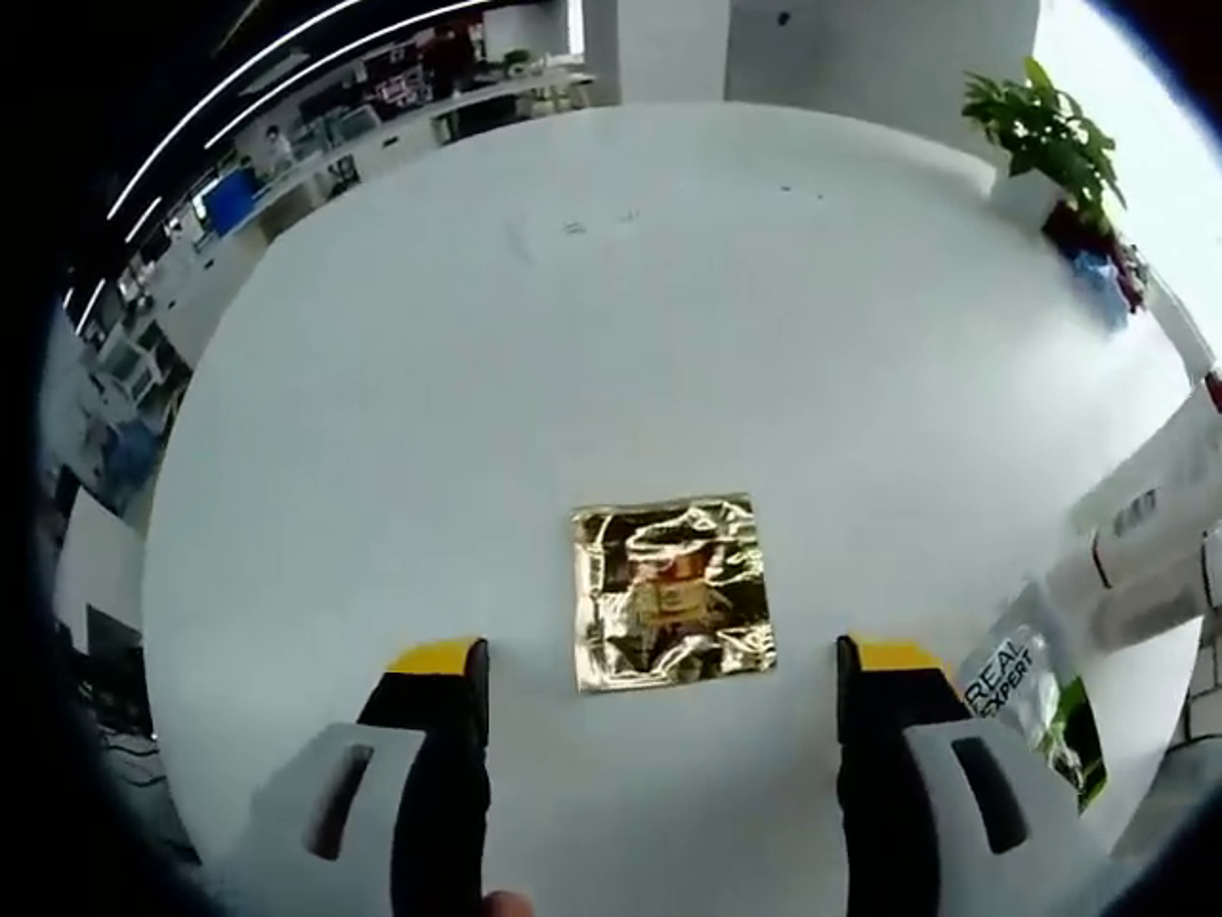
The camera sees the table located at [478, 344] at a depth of 19.0 cm.
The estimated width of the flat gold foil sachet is 6.3 cm.
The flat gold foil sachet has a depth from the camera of 12.9 cm.
